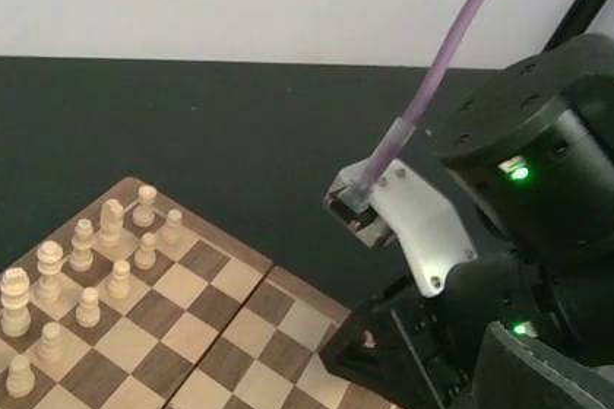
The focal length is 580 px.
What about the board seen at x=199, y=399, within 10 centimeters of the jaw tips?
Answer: no
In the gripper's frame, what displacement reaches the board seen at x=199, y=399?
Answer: left: 2.1 centimeters, down: 21.1 centimeters and forward: 18.0 centimeters
